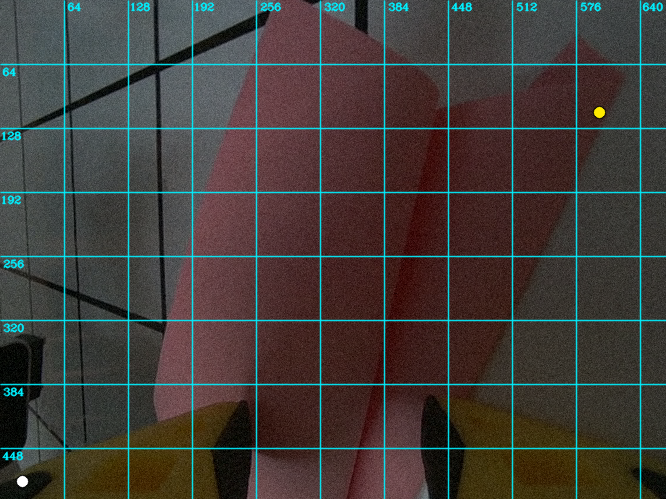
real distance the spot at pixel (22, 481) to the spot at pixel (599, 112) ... 10.1 centimeters.
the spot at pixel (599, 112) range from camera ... 7.4 centimeters.
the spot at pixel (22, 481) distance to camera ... 6.2 centimeters.
